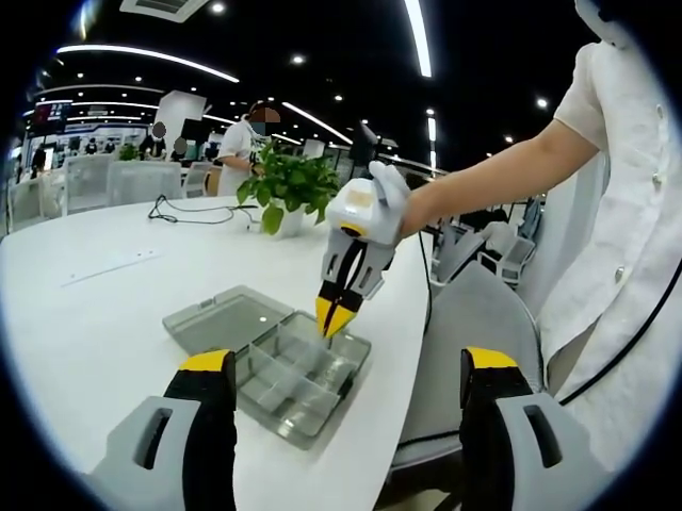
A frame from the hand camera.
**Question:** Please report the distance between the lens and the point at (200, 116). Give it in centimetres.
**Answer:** 378.7 centimetres

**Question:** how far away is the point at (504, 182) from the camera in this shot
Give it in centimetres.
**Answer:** 23.5 centimetres

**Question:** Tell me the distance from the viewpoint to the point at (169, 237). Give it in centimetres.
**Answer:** 48.6 centimetres

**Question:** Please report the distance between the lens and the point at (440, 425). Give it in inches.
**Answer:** 6.6 inches

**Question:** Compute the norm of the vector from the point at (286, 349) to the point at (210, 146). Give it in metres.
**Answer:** 5.567 metres

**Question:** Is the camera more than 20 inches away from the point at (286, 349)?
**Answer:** No

